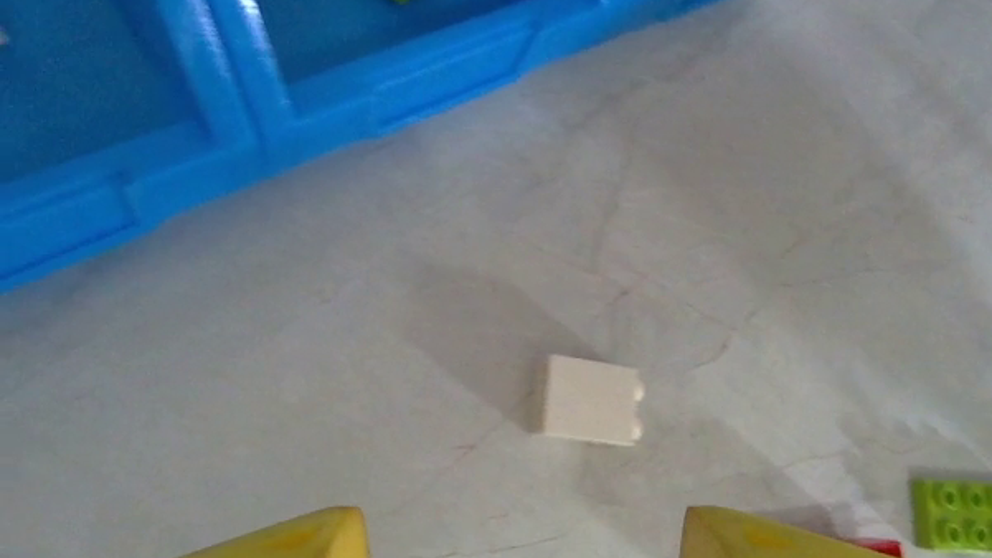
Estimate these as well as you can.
Operator: Which way, left or right, is the correct direction to pan the camera to centre the lime green lego @ (959, 517)?
Robot: Right.
Operator: After spinning the image a full circle, would the glossy blue plastic bin @ (195, 48) lie left or right of centre?
Robot: Left.
